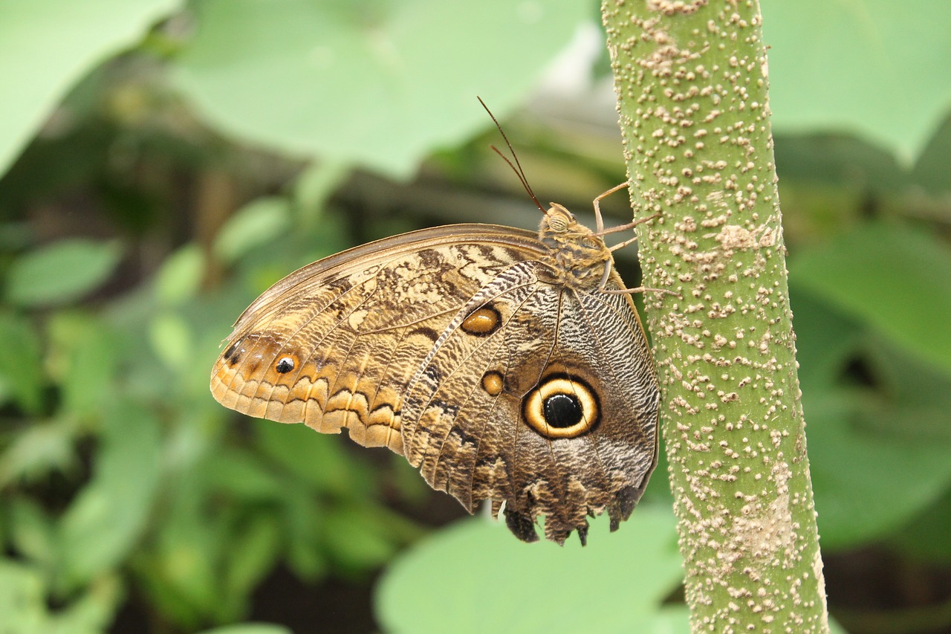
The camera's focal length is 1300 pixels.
- Please work out how wide the owl butterfly at pixel [466, 366] is. [centimetres] Just the number.
= 7.0
- Give me the depth of the owl butterfly at pixel [466, 366]. [centimetres] Just the number.
= 21.4
